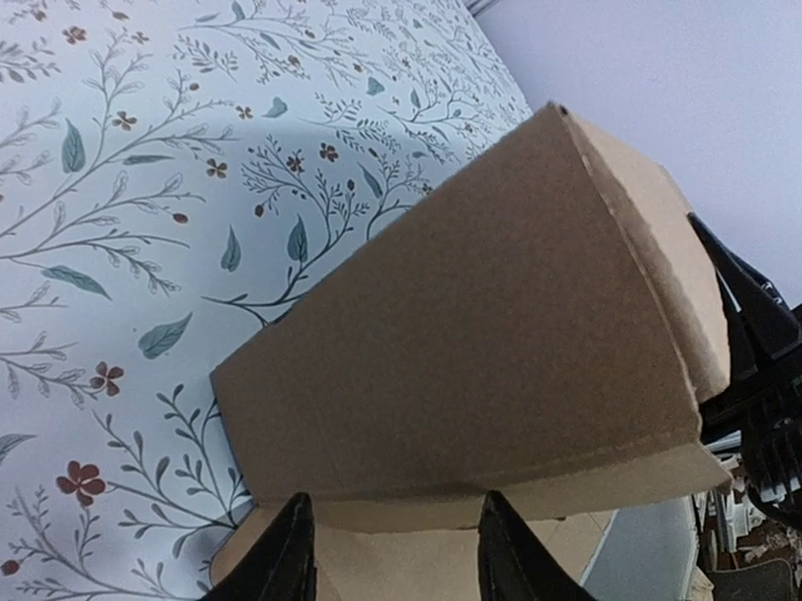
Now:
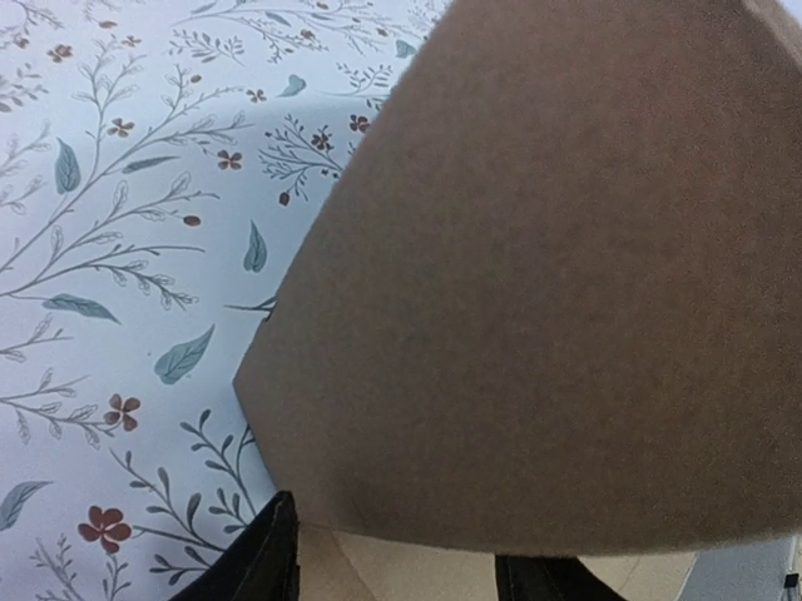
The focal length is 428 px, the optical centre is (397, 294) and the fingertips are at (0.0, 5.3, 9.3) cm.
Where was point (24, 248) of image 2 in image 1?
[27, 217]
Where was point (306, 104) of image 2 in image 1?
[285, 127]
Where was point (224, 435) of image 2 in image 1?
[193, 408]
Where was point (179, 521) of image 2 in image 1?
[149, 480]
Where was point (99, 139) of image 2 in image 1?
[104, 128]
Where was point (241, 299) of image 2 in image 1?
[216, 293]
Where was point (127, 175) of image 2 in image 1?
[127, 167]
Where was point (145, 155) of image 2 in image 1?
[145, 151]
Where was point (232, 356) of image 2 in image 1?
[205, 341]
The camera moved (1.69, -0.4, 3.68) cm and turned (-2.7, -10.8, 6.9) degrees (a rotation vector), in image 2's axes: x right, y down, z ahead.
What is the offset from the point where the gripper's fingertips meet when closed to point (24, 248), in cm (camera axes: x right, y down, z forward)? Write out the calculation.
In image 1: (27, 217)
Lens distortion: noticeable, but triangulation still works here
Without the rotation = (27, 217) rotated by (2.7, 10.8, -6.9) degrees = (141, 242)
Shift in x = 141 − 24 = 117 px
Pixels from centre = 141 − 397 = -256 px
Depth = (focal length × move right − pixels from centre × move ahead) ÷ shift = (428 × 1.69 − (-256) × 3.68) ÷ 117 = (723.32 − (-942.08)) ÷ 117 = 1665.4 ÷ 117 = 14.2 cm
Right of the camera ≈ -16.9 cm
Down from the camera ≈ -2.1 cm
From the fingertips = (right, down, depth) − fingertips = (-16.9, -2.1, 14.2) − (0.0, 5.3, 9.3) = (-16.9, -7.4, 4.9) cm
Between the fingers? no
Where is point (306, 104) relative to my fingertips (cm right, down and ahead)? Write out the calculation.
In image 1: (285, 127)
Lens distortion: too large to triangulate
Estimated depth ≈ 24.2 cm
Right of the camera ≈ -5.6 cm
Down from the camera ≈ -11.7 cm
From the fingertips = (right, down, depth) − fingertips = (-5.6, -11.7, 24.2) − (0.0, 5.3, 9.3) = (-5.6, -17.0, 14.9) cm
Between the fingers? no
